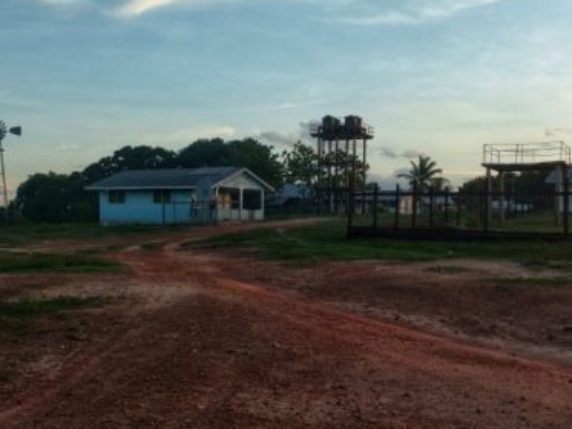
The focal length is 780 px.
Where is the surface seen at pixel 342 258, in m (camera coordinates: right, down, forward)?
(1.46, 1.13, 20.22)

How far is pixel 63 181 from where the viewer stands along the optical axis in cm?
6730

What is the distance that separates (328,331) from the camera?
1007 cm

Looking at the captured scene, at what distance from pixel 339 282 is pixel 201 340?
22.6 feet

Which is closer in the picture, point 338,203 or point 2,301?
point 2,301

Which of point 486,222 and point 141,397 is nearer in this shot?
point 141,397

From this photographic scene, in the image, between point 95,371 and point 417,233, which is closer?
point 95,371

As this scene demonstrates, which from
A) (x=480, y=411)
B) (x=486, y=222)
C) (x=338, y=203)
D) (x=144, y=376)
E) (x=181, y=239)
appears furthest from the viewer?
(x=338, y=203)

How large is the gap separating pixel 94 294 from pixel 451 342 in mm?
6166

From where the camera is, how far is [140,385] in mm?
7229

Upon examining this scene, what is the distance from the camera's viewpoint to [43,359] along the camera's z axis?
27.8 ft

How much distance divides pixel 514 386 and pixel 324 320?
4.15 meters

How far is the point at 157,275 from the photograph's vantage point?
669 inches

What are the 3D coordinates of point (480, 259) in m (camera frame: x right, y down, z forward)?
(4.74, 1.11, 19.18)

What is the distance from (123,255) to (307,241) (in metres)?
6.54

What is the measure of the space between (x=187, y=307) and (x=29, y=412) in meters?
5.30

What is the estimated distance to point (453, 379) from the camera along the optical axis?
7464 millimetres

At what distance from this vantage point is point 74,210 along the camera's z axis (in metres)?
59.9

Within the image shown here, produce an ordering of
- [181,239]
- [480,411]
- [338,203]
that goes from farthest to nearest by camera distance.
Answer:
1. [338,203]
2. [181,239]
3. [480,411]

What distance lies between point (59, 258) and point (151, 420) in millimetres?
15645

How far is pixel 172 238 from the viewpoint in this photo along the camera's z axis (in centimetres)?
3452

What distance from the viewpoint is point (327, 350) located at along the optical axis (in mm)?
8792

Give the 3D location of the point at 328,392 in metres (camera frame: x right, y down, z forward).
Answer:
(0.38, 1.58, 6.93)
